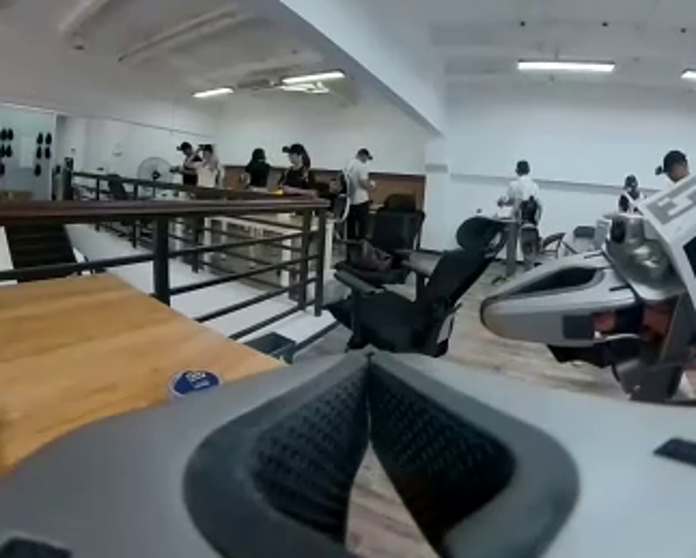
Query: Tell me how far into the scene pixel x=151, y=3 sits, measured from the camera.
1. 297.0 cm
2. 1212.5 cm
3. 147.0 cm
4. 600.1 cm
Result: 1. 297.0 cm
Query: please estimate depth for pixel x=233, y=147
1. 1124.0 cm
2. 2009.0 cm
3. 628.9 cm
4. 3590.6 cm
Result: 3. 628.9 cm
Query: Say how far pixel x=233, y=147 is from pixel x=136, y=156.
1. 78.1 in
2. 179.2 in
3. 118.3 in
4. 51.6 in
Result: 1. 78.1 in
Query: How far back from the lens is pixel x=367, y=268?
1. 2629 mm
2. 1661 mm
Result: 1. 2629 mm
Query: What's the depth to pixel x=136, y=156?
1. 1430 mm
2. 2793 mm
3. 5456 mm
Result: 3. 5456 mm
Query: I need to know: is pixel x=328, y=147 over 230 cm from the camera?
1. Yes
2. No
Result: 1. Yes
